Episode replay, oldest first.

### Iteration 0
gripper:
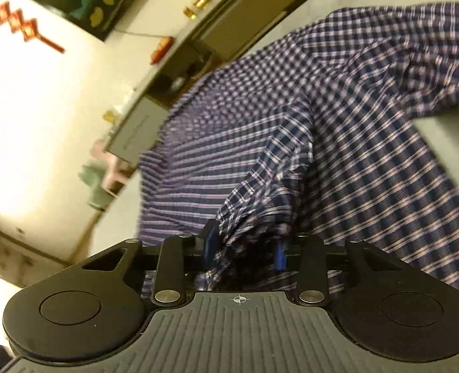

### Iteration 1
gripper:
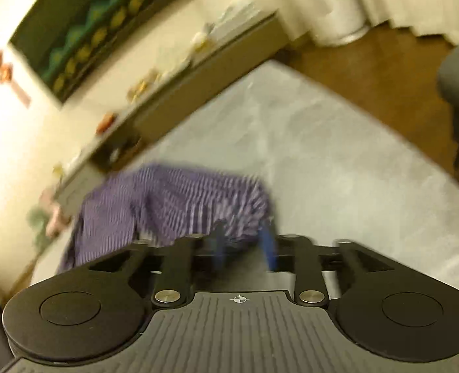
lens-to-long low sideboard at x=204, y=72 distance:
4.6 feet
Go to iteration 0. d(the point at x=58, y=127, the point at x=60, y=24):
3.1 feet
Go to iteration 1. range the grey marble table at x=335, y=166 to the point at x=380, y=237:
0.3 feet
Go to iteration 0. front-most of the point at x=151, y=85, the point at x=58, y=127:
The point at x=151, y=85
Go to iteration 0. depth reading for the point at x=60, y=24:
3.7 feet
